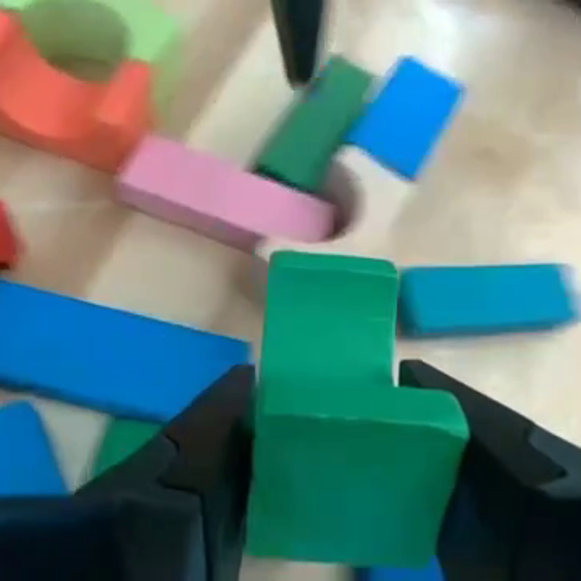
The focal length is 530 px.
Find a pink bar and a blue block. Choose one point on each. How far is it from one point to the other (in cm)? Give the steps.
Pink bar: at (179, 184), depth ≈ 18.3 cm
Blue block: at (100, 357), depth ≈ 15.3 cm
Offset in the image plane ≈ 5.9 cm
Depth offset = 18.3 - 15.3 = 3.0 cm
Straight-line distance = √(offset in the image plane² + depth offset²) = √(5.9² + 3.0²) = 6.6 cm
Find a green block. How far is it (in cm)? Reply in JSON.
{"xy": [305, 142], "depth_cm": 20.2}
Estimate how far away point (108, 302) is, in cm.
17.5
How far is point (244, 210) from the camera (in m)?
0.185
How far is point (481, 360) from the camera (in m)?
0.198
